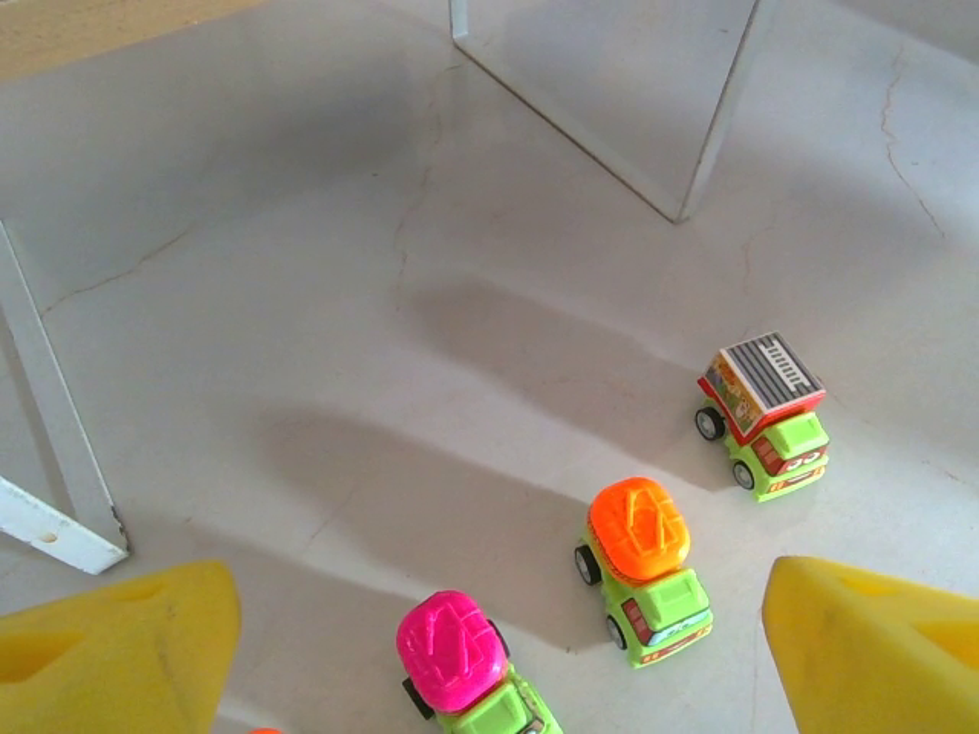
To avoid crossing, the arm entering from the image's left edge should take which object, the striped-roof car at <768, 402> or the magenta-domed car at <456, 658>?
The magenta-domed car
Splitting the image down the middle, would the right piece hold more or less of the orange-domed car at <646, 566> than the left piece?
More
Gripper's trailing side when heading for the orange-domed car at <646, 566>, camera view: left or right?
Left
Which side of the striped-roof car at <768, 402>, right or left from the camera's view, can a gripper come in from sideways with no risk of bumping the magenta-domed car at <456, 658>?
Right
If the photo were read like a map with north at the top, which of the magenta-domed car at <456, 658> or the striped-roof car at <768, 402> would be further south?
The magenta-domed car
